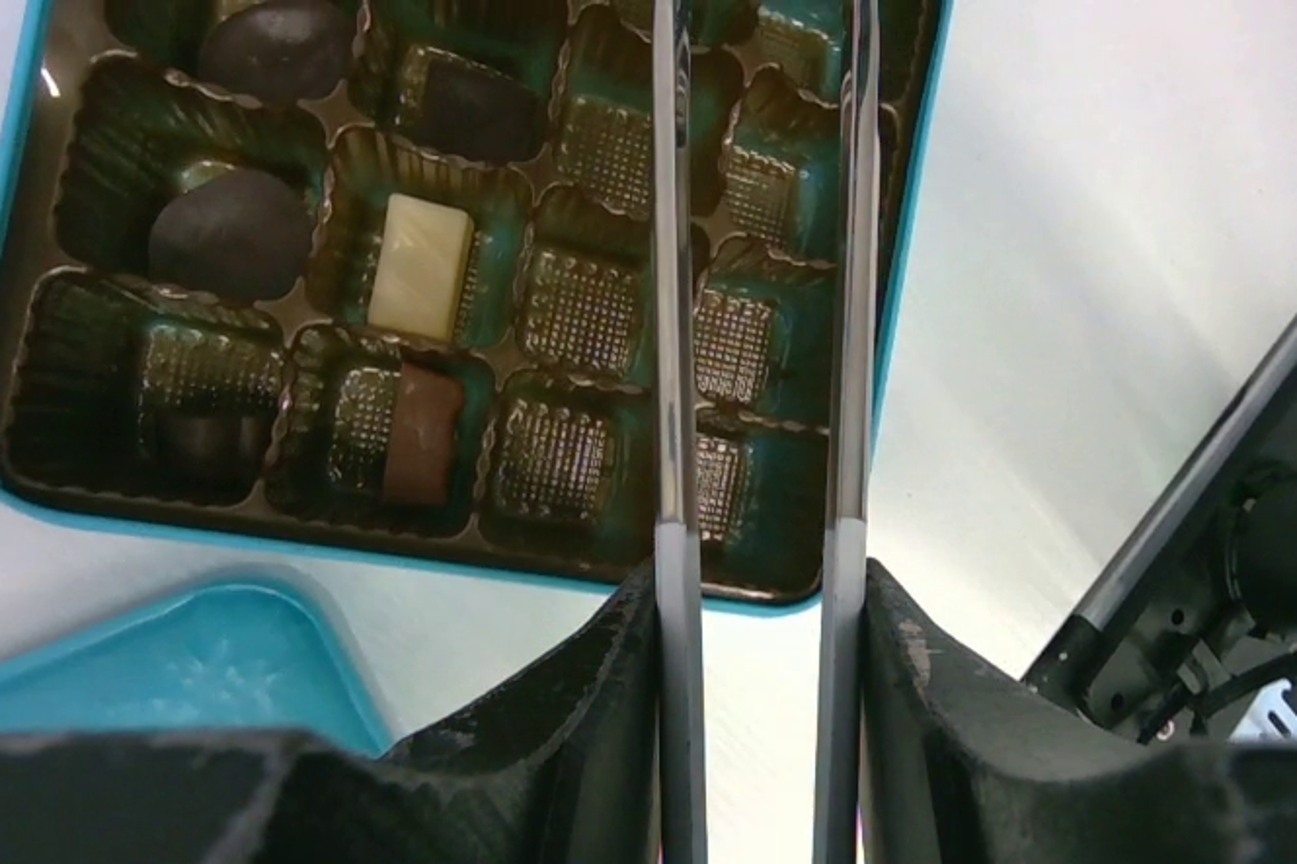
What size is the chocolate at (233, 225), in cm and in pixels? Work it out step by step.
Actual span ≈ 2.9 cm
Opposite edges: (215, 294), (249, 170)
Span in the image = √((249 − 215)² + (294 − 170)²) = 129 px
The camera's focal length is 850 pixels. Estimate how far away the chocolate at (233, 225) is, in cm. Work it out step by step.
Depth = focal length × actual span ÷ span in the image = 850 × 2.9 ÷ 129 = 19.1 cm
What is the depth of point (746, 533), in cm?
21.5
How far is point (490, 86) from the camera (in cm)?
20.8
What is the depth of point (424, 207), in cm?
20.1
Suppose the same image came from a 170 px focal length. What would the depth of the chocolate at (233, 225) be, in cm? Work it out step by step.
Depth = focal length × actual span ÷ span in the image = 170 × 2.9 ÷ 129 = 3.8 cm
